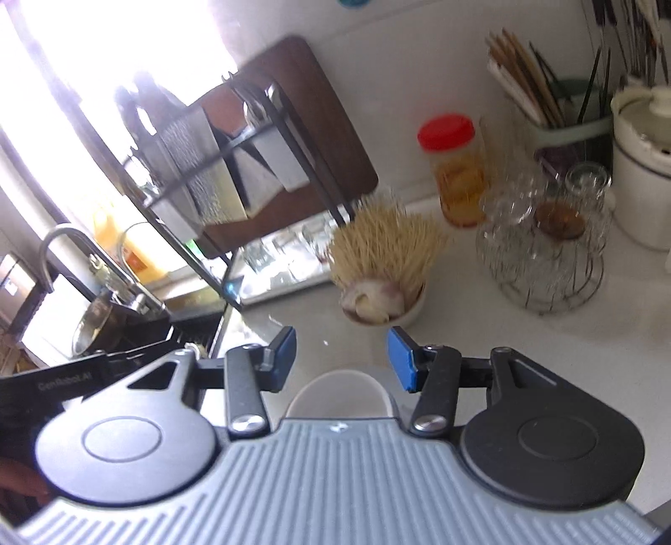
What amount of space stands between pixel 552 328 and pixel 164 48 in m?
0.780

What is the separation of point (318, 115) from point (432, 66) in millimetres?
201

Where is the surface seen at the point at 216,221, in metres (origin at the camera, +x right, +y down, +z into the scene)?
(-0.201, -0.058, 0.475)

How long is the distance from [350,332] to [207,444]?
0.417 meters

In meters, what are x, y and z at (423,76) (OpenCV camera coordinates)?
(0.133, -0.286, 0.421)

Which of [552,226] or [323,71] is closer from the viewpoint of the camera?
[552,226]

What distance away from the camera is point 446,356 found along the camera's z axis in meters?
0.087

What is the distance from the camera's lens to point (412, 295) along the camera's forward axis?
36.7 cm

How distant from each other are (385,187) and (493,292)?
0.874 feet

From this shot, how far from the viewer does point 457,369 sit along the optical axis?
7.9 cm

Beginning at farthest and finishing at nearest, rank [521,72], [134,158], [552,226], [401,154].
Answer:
[401,154], [134,158], [521,72], [552,226]

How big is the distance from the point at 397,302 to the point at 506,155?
292 millimetres

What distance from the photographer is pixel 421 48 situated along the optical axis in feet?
1.276

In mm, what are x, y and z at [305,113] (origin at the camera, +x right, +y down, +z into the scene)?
(-51, -217, 432)

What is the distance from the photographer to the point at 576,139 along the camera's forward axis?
332 millimetres

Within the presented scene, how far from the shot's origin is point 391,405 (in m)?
0.256

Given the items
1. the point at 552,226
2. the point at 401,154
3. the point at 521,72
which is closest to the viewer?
the point at 552,226

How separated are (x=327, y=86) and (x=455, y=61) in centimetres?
20.8

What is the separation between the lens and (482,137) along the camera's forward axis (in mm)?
417

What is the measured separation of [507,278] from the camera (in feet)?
1.254

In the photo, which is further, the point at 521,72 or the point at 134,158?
the point at 134,158

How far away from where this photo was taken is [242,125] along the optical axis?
389mm
